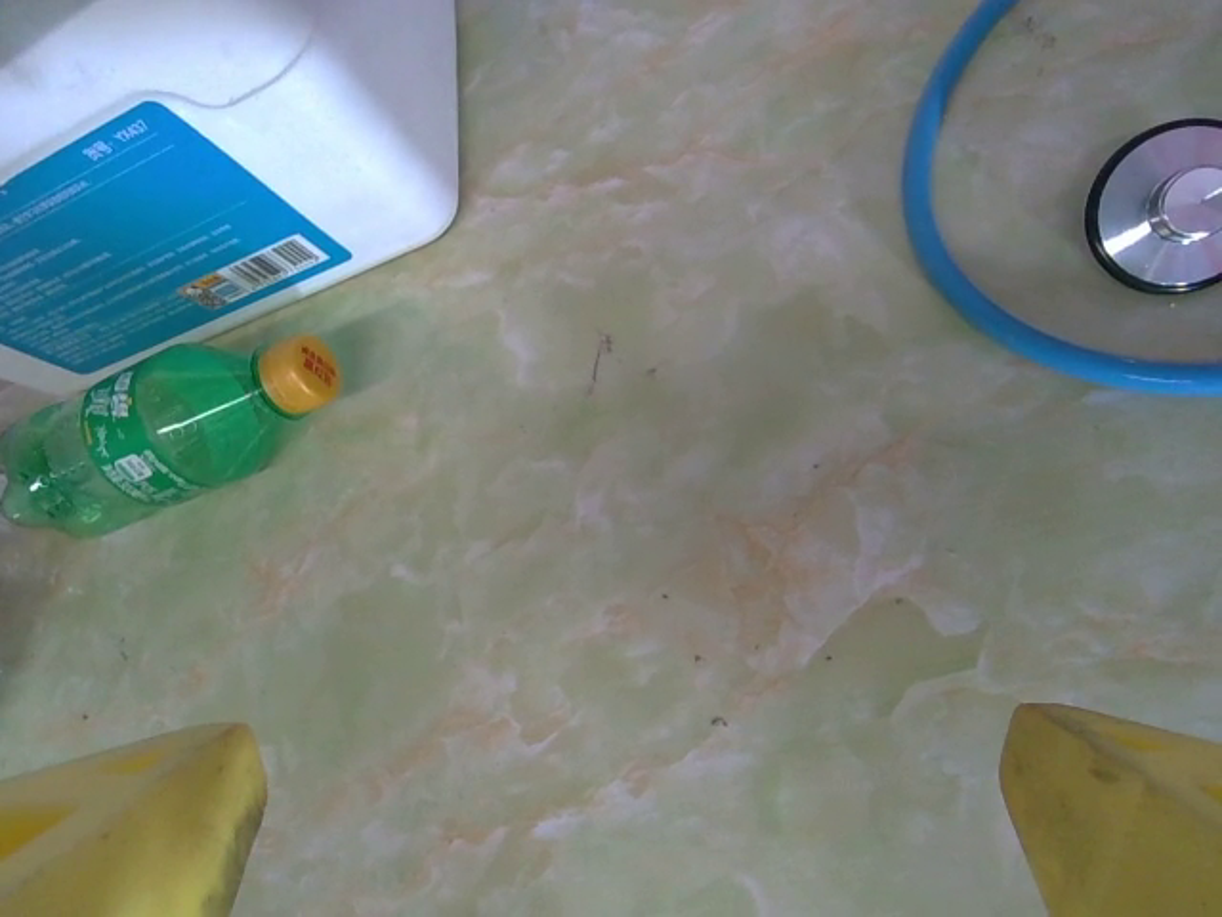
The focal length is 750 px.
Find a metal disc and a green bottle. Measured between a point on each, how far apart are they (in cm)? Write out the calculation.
Metal disc: at (1156, 195), depth: about 19.8 cm
Green bottle: at (197, 419), depth: about 29.4 cm
Offset across the image: about 31.7 cm
Depth offset = 29.4 - 19.8 = 9.6 cm
Distance = sqrt(offset across the image^2 + depth offset^2) = sqrt(31.7^2 + 9.6^2) = 33.1 cm
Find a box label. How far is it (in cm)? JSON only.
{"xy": [138, 237], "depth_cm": 30.4}
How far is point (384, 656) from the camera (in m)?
0.273
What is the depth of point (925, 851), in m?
0.186
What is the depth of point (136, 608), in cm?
33.6
